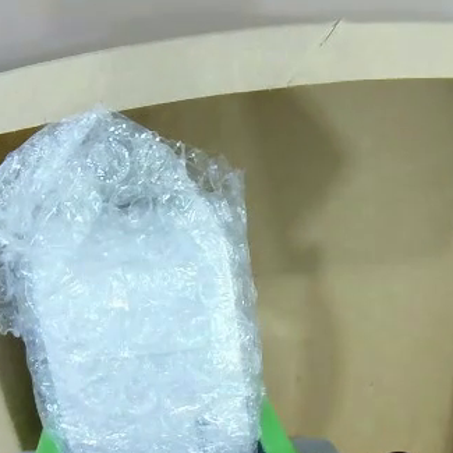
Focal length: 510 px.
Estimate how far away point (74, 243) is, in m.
0.105
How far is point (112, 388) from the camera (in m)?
0.114
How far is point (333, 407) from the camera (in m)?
0.228
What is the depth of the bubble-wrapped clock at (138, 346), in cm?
12.0
